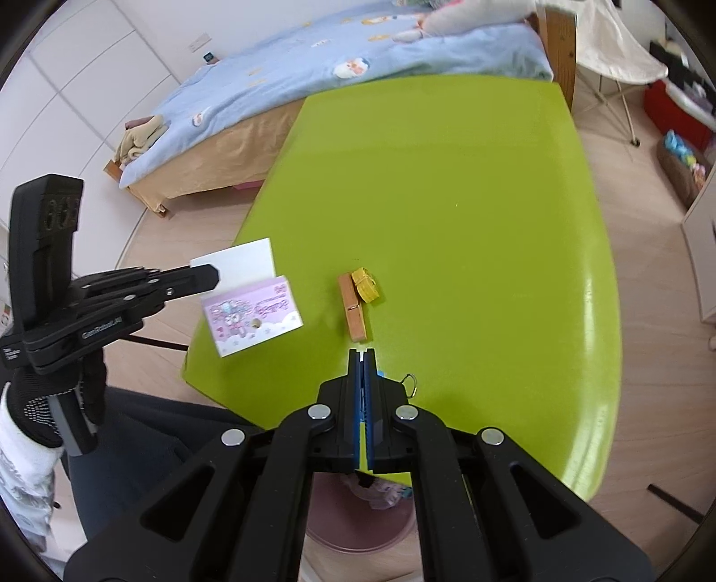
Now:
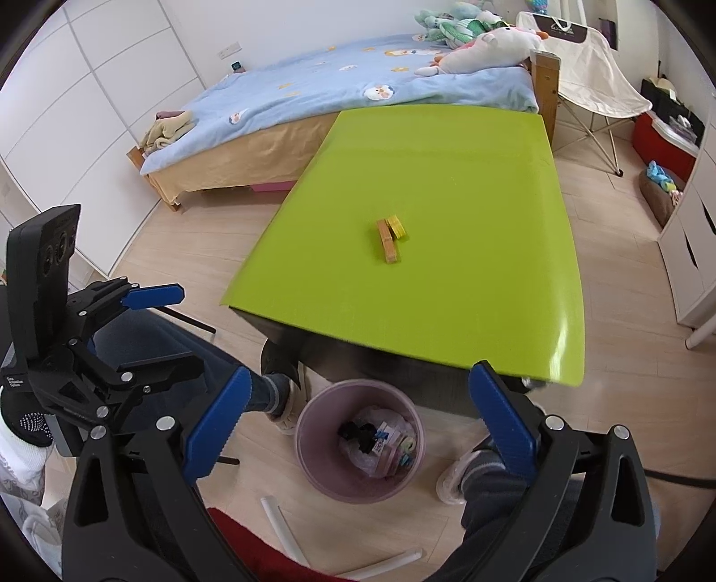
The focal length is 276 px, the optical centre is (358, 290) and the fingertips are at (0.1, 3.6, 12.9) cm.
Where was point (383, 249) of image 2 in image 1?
[346, 324]
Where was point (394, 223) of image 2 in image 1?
[360, 282]
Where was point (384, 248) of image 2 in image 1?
[348, 323]
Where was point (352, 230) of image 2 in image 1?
[309, 289]
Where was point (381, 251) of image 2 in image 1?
[346, 326]
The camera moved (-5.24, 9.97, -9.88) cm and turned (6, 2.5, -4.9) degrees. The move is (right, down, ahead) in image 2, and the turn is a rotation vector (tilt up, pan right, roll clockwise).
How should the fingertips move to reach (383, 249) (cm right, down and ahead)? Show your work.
Match in image 1: (346, 324)
Lens distortion: small
Corrected for the turn = (346, 324) rotated by (-6, -2.5, 4.9) degrees = (329, 352)
Shift in y = 352 - 249 = 103 px
Pixels from centre = 352 - 290 = 62 px
Depth = (focal length × move down - pixels from centre × move ahead) / shift = (276 × 9.97 - 62 × (-9.88)) / 103 = (2751.72 - (-612.56)) / 103 = 3364.28 / 103 = 32.7 cm
Right of the camera = (x - centre x) × depth / focal length = (383 - 358) × 32.7 / 276 = 3.0 cm
Down from the camera = (y - centre y) × depth / focal length = (249 - 290) × 32.7 / 276 = -4.9 cm
Offset = (right, down, depth) - fingertips = (3.0, -4.9, 32.7) - (0.1, 3.6, 12.9) = (2.9, -8.5, 19.8) cm
Would the fingertips close on that exact spot? no
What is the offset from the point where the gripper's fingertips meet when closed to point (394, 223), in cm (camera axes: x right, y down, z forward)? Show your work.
Match in image 1: (360, 282)
Lens distortion: small
Corrected for the turn = (360, 282) rotated by (-6, -2.5, 4.9) degrees = (347, 311)
Shift in y = 311 - 223 = 88 px
Pixels from centre = 311 - 290 = 21 px
Depth = (focal length × move down - pixels from centre × move ahead) / shift = (276 × 9.97 - 21 × (-9.88)) / 88 = (2751.72 - (-207.48)) / 88 = 2959.2 / 88 = 33.6 cm
Right of the camera ≈ 4.5 cm
Down from the camera ≈ -8.3 cm
Offset = (right, down, depth) - fingertips = (4.5, -8.3, 33.6) - (0.1, 3.6, 12.9) = (4.4, -11.9, 20.7) cm
Would the fingertips close on that exact spot? no
